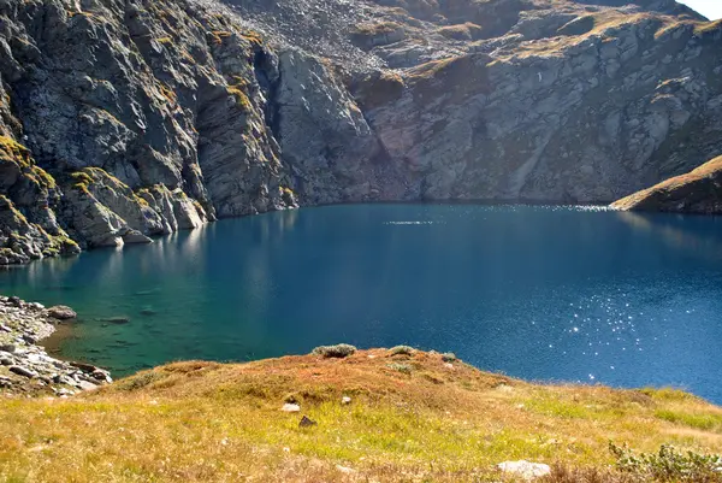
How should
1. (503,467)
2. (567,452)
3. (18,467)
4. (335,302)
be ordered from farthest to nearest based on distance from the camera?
(335,302) > (567,452) > (503,467) > (18,467)

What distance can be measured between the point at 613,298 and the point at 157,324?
54.6m

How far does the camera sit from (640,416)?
86.2 feet

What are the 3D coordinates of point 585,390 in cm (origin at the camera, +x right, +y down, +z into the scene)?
(1292, 859, 3284)

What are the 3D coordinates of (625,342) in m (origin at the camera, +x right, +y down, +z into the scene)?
(26.07, 9.98, 56.31)

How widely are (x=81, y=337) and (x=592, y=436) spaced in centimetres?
4653

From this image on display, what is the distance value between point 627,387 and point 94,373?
40941 millimetres

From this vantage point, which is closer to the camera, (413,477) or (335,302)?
(413,477)

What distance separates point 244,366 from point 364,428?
53.5 ft

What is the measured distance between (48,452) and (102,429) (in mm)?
2805

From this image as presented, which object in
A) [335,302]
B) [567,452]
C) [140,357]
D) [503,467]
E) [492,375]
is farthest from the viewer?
[335,302]

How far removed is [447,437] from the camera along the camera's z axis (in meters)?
19.8

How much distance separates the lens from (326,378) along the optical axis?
27.6m

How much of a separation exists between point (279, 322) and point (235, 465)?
155 ft

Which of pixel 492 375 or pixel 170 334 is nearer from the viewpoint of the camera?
pixel 492 375

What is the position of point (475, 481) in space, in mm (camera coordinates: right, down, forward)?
(2615, 5450, 12984)

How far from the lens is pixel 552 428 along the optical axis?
2230cm

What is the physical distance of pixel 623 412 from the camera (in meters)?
26.8

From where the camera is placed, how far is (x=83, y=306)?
6391cm

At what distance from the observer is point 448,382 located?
33.0 meters

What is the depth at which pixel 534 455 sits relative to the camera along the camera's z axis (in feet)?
57.0

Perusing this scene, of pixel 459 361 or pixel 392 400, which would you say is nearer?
pixel 392 400

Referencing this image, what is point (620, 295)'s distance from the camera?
73.4 metres
